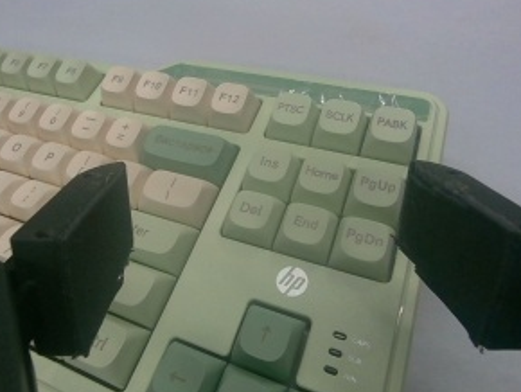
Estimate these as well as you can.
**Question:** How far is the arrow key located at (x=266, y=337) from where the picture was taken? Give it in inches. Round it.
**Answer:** About 4 inches from the camera.

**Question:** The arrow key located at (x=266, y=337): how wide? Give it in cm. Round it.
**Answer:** That'd be about 2 centimeters.

